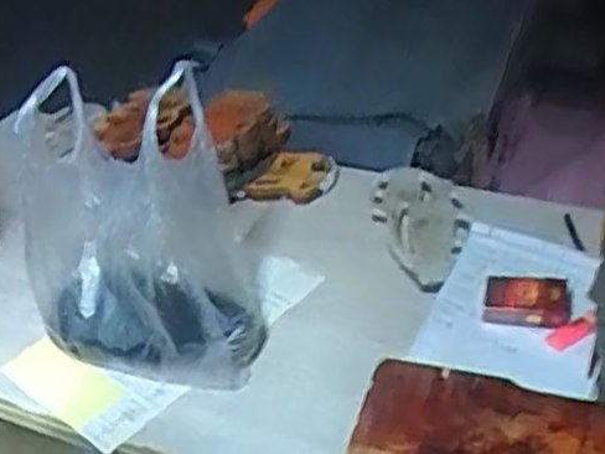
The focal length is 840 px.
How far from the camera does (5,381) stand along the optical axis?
3.101 feet

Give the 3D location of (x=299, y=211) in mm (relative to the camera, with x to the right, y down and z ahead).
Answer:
(-4, -22, 1200)

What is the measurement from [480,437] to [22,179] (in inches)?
24.02

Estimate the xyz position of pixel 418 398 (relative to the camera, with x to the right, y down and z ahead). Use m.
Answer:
(0.095, 0.141, 0.693)

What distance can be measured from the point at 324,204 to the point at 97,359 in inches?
16.40

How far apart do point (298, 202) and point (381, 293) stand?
23.8 centimetres

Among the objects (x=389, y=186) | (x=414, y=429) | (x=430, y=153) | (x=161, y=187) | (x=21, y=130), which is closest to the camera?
(x=414, y=429)

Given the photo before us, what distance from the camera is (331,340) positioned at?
39.10 inches

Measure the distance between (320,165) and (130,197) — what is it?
0.402 meters

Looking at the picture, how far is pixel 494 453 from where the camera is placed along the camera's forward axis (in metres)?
0.639

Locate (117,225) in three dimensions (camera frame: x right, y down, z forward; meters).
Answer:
(-0.199, -0.002, 0.900)

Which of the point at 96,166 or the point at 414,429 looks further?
the point at 96,166

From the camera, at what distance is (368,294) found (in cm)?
103.5

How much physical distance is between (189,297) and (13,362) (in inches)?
10.82

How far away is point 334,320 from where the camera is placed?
1.028 metres

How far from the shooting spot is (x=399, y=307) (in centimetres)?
98.0

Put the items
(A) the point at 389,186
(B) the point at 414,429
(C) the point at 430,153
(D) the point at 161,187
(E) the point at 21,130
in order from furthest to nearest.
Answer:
1. (C) the point at 430,153
2. (A) the point at 389,186
3. (E) the point at 21,130
4. (D) the point at 161,187
5. (B) the point at 414,429

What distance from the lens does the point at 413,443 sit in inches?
25.76

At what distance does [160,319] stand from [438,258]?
336mm

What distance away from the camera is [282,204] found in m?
1.225

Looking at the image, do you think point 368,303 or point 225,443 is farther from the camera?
point 368,303

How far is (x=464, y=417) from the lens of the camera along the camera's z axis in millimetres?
672

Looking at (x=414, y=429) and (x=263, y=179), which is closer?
(x=414, y=429)
